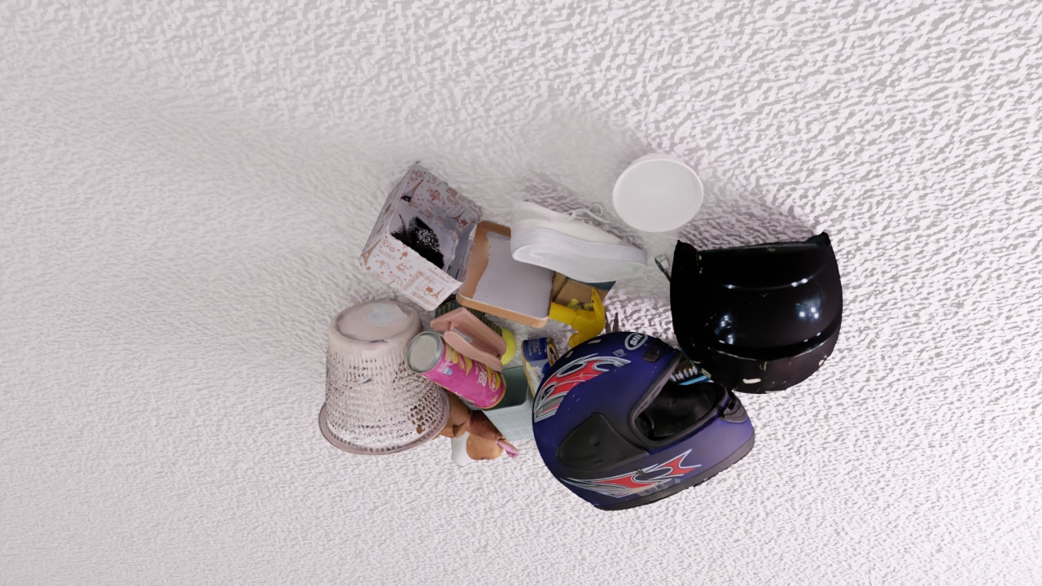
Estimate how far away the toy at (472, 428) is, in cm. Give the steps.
Edge pixels: (447, 392), (510, 457)
Physical size across the view ≈ 16.9 cm
Size in the image = √((510 - 447)² + (457 - 392)²) = 91 px
Focal length ≈ 750 px
Distance from the camera = focal length × physical size / size in the image = 750 × 16.9 / 91 = 139.3 cm
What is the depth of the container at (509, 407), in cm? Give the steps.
Edge pixels: (511, 366), (513, 443)
Physical size across the view ≈ 13.8 cm
Size in the image = √((513 - 511)² + (443 - 366)²) = 77 px
Distance from the camera = focal length × physical size / size in the image = 750 × 13.8 / 77 = 134.4 cm
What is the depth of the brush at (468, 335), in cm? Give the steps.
Edge pixels: (436, 315), (502, 368)
Physical size across the view ≈ 13.2 cm
Size in the image = √((502 - 436)² + (368 - 315)²) = 85 px
Distance from the camera = focal length × physical size / size in the image = 750 × 13.2 / 85 = 116.5 cm
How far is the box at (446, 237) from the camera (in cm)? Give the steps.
Edge pixels: (382, 206), (546, 323)
Physical size across the view ≈ 28.7 cm
Size in the image = √((546 - 382)² + (323 - 206)²) = 201 px
Distance from the camera = focal length × physical size / size in the image = 750 × 28.7 / 201 = 107.1 cm
